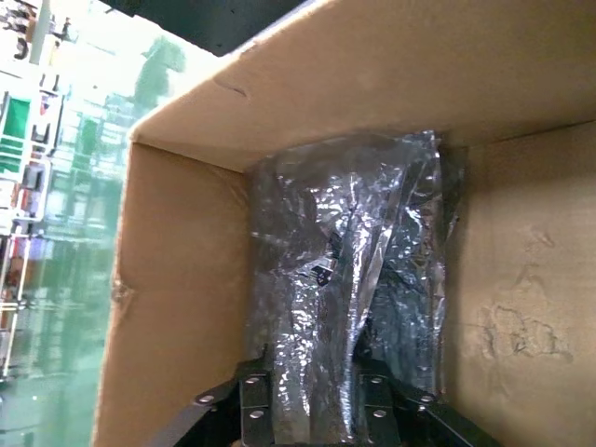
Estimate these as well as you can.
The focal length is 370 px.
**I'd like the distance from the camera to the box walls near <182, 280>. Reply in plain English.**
I'd estimate 26.7 cm.

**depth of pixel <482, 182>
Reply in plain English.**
About 22.0 cm.

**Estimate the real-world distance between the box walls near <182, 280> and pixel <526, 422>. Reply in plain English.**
Roughly 22.5 cm in a straight line.

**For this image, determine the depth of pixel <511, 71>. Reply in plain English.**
Roughly 15.3 cm from the viewpoint.

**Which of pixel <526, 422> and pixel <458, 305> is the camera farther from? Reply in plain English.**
Farther: pixel <458, 305>

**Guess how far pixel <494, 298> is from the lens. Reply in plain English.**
Somewhere near 20.5 cm.

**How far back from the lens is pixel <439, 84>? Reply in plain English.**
That's 16.7 cm.

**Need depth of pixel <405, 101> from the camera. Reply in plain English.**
Around 18.4 cm.

